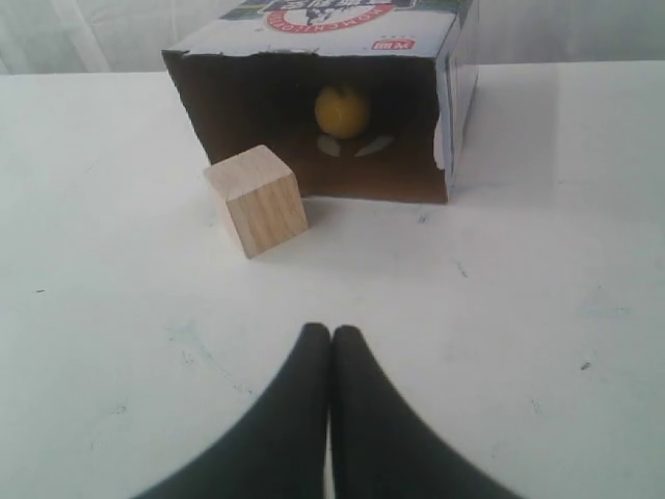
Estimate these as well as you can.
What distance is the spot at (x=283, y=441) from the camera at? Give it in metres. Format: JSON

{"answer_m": 0.071}

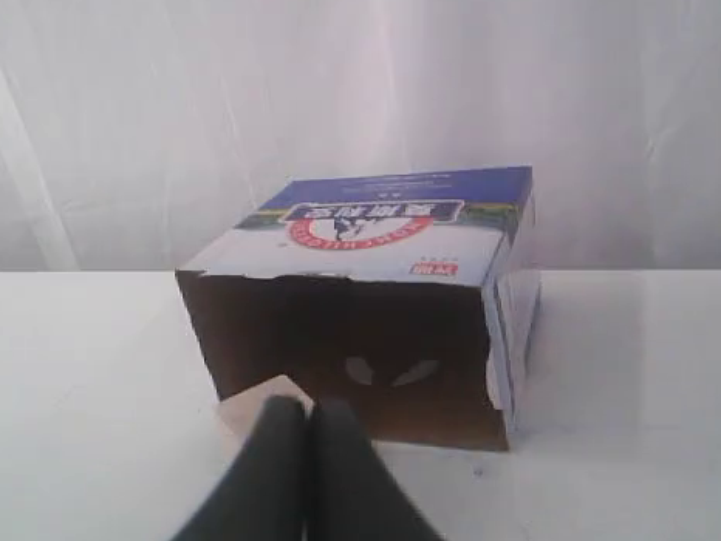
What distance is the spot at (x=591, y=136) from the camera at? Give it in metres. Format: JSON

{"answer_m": 0.775}

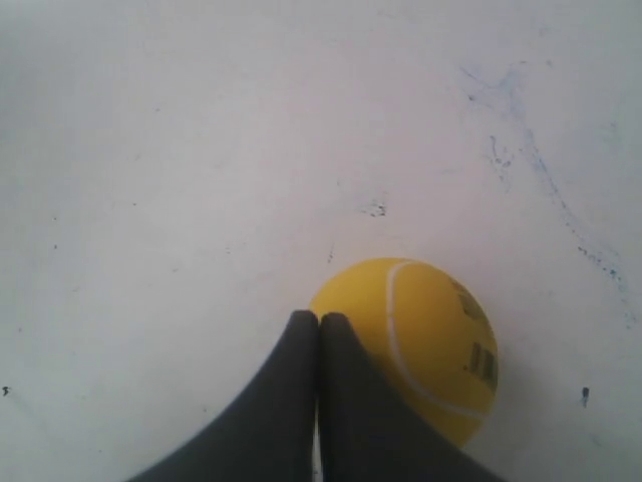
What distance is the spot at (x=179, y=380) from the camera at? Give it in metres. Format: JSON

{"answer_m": 0.192}

